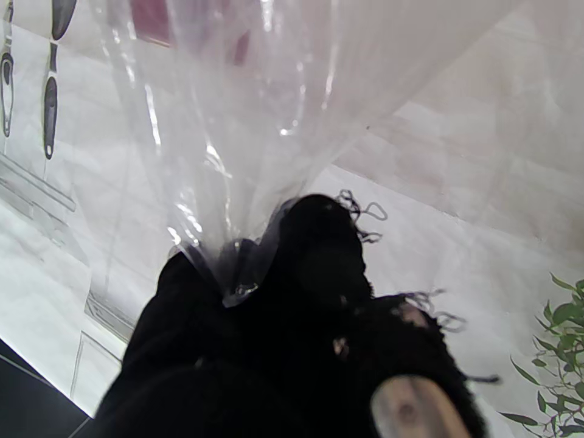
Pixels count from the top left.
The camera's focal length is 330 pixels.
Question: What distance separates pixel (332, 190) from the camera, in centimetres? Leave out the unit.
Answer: 44.9

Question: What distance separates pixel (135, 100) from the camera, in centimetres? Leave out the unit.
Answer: 47.1

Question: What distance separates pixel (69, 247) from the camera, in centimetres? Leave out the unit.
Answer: 59.2

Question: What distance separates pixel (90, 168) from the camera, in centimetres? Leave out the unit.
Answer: 53.1

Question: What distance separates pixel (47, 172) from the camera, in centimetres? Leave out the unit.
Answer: 57.0

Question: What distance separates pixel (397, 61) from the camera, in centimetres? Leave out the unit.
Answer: 44.1

